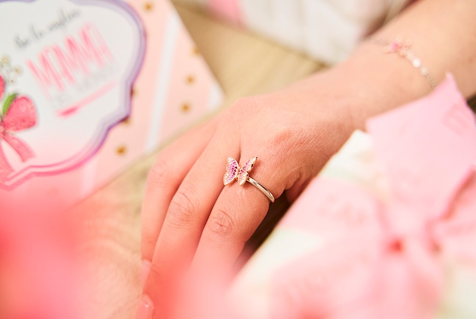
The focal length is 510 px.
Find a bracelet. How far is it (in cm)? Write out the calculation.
Pixel: (405, 54)
Endpoints: (370, 37), (436, 82)
Size in the image = √((436 − 370)² + (82 − 37)²) = 80 px
True size ≈ 3.6 cm
Depth = focal length × true size ÷ size in the image = 510 × 3.6 ÷ 80 = 22.9 cm
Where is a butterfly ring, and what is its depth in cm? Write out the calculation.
Pixel: (243, 175)
Endpoints: (227, 164), (274, 196)
Size in the image = √((274 − 227)² + (196 − 164)²) = 57 px
True size ≈ 2.1 cm
Depth = focal length × true size ÷ size in the image = 510 × 2.1 ÷ 57 = 18.8 cm
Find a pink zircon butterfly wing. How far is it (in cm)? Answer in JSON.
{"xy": [230, 170], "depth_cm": 18.5}
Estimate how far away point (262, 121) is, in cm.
19.4
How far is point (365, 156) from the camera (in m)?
0.154
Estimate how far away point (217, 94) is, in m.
0.251
